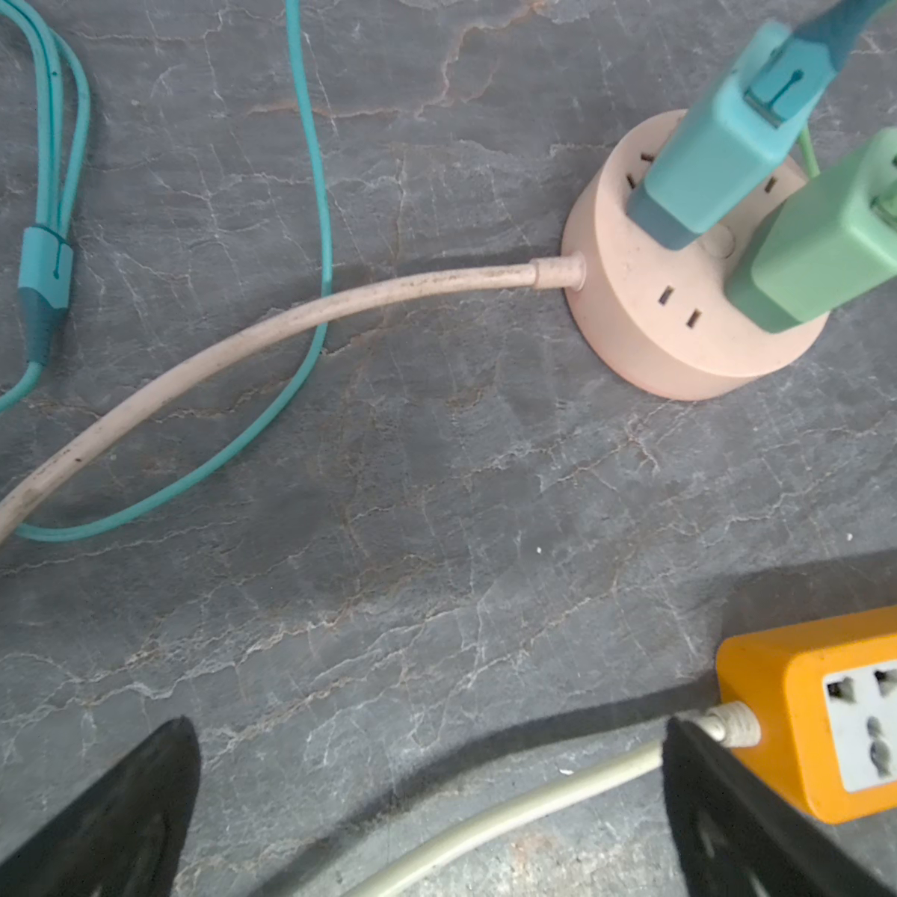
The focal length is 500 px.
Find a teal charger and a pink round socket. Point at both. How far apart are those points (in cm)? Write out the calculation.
Teal charger: pixel (711, 148), depth ≈ 14.5 cm
Pink round socket: pixel (688, 309), depth ≈ 17.9 cm
Gap across the image ≈ 3.6 cm
Depth gap = 17.9 - 14.5 = 3.4 cm
Total distance = √(gap across the image² + depth gap²) = √(3.6² + 3.4²) = 5.0 cm
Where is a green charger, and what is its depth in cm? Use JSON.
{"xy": [829, 234], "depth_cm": 14.4}
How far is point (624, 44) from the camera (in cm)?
23.0
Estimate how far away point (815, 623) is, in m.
0.194
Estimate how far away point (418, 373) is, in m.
0.189
